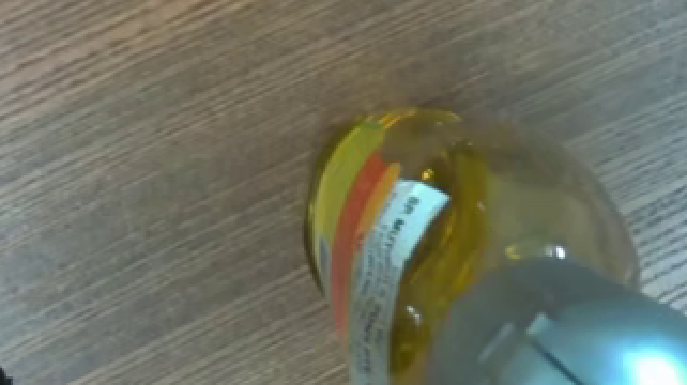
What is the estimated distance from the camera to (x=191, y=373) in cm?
23.5

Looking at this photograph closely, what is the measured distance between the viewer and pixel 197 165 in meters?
0.225

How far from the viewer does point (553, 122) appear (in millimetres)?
235

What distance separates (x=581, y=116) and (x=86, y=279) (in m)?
0.172

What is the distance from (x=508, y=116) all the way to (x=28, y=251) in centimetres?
16.1

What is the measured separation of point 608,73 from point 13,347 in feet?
0.708

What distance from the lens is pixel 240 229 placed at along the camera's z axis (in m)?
0.230

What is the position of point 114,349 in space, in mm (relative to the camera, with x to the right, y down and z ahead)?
(-73, 50, 231)

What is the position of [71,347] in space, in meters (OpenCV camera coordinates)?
(-0.086, 0.049, 0.229)

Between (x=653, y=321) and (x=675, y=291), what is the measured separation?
0.199 metres

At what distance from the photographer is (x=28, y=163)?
22.1cm

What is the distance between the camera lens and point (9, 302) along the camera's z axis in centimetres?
22.6

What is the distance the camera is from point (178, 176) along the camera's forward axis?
0.739 ft

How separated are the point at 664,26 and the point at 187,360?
198mm

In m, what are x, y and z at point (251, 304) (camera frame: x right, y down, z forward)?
(-0.030, 0.037, 0.233)

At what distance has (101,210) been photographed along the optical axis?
0.225 metres

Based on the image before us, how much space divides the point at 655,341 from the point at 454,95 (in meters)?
0.167

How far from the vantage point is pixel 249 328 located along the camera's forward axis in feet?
0.769
